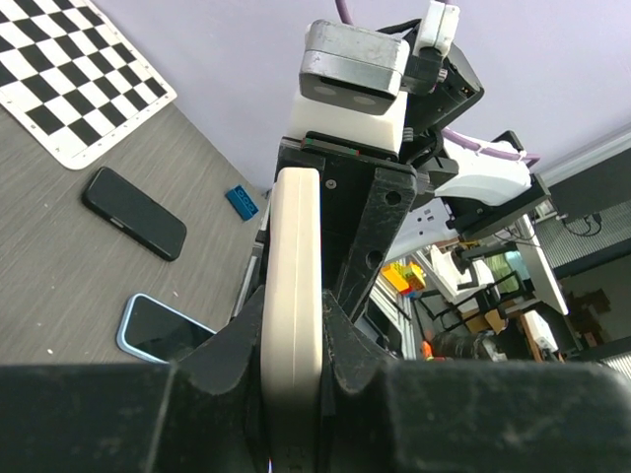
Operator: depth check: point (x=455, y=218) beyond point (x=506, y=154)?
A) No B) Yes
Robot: B
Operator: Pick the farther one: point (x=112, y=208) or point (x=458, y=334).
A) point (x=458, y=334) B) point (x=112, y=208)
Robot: A
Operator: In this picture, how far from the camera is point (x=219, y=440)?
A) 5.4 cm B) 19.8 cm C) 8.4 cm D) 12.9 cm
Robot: A
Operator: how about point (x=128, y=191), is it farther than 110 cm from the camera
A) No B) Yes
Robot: A
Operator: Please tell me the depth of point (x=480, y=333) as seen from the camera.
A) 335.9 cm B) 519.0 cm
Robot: A
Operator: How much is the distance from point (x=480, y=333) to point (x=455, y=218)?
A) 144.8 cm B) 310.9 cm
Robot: B
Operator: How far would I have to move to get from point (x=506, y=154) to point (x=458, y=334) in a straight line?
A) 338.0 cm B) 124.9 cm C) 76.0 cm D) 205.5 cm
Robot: A
